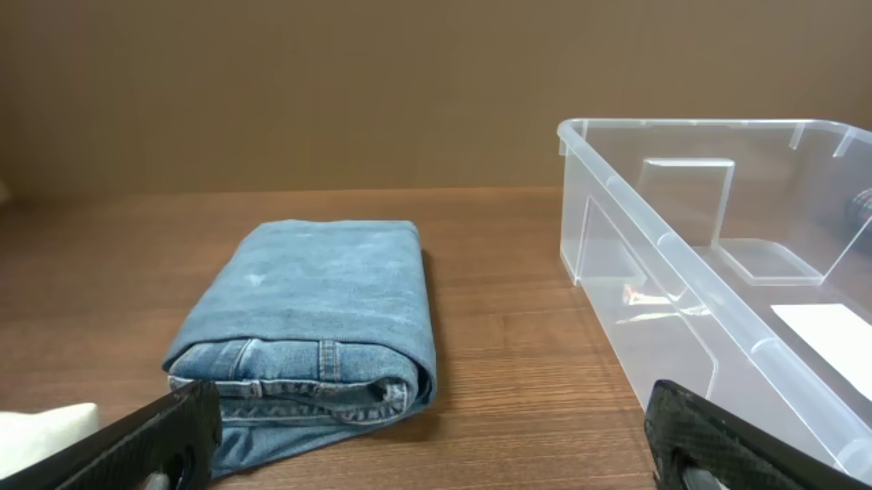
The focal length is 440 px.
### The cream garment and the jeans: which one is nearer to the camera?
Should be the cream garment.

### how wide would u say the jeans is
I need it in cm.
Probably around 17.9 cm.

